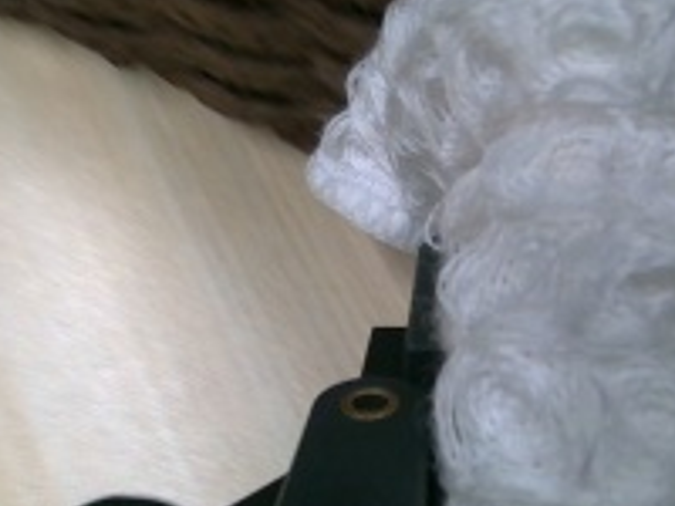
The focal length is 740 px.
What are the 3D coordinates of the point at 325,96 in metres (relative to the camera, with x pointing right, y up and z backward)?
(-0.001, 0.022, -0.103)

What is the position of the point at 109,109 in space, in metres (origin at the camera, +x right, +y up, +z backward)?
(-0.041, 0.026, -0.142)

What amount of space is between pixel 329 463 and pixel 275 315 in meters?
0.061

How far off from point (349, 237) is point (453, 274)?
58mm

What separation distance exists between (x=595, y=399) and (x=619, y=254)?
0.013m

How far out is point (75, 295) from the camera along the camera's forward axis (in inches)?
5.16

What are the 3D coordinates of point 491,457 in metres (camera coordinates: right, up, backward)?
(0.013, -0.018, -0.063)

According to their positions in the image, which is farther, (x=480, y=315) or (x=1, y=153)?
(x=1, y=153)

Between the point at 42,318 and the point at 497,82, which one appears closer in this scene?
the point at 497,82

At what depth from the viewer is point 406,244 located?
0.093 m

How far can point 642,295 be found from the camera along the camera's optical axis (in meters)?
0.062

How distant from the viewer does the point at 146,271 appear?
131 mm

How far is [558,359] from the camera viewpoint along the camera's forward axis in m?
0.063

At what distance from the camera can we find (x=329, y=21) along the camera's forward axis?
0.082m

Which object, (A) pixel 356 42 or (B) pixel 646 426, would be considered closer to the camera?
(B) pixel 646 426

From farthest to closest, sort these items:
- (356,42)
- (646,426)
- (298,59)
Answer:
(298,59) → (356,42) → (646,426)

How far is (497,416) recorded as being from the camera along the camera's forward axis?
0.208ft

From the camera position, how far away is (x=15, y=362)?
12.8 centimetres

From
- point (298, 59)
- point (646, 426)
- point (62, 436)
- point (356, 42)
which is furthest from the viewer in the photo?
point (62, 436)

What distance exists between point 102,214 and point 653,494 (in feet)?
0.345

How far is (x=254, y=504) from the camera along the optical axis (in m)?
0.074

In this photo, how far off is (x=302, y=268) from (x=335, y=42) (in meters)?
0.052

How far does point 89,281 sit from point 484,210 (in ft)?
0.273
